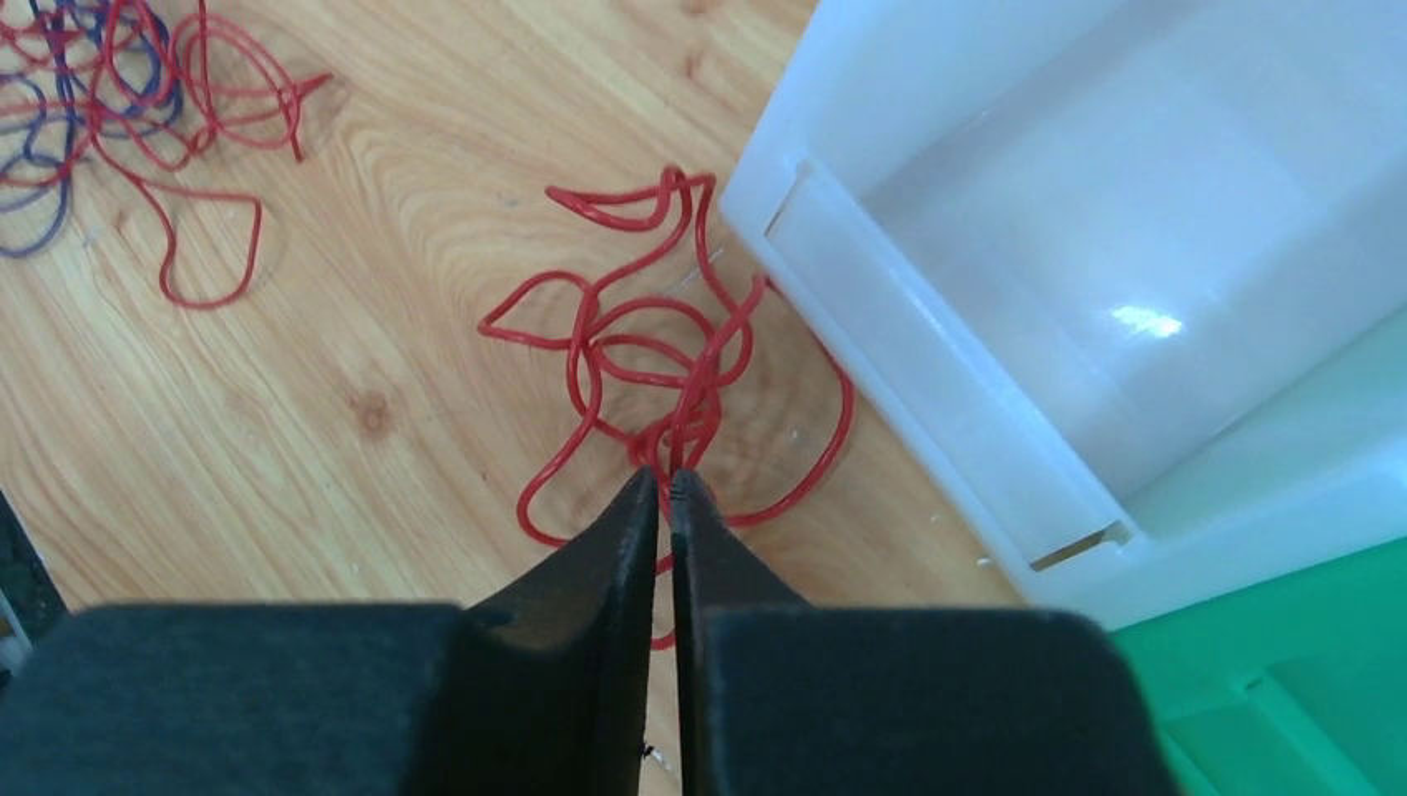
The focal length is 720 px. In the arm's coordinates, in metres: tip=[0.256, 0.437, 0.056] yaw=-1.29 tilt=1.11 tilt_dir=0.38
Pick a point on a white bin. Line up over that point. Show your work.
White bin: at (1067, 194)
Where the gripper would land: (705, 503)
Gap right in the image ≈ 0.095 m
Gap up in the image ≈ 0.077 m
Image right, in the arm's axes = (cos(yaw), sin(yaw)) = (cos(-1.29), sin(-1.29)) = (0.277, -0.961)
Image up, in the arm's axes = (-sin(yaw), cos(yaw)) = (0.961, 0.277)
Move = gap right × image right + gap up × image up = 0.095 × (0.277, -0.961) + 0.077 × (0.961, 0.277) = (0.100, -0.070) m
New position = tip + move = (0.256, 0.437) + (0.100, -0.070) = (0.356, 0.367) m
Length of the move = √(0.100² + (-0.070)²) = 0.122 m
Lined up before the move (within 0.02 m)? 0.122 ≥ 0.02, so no
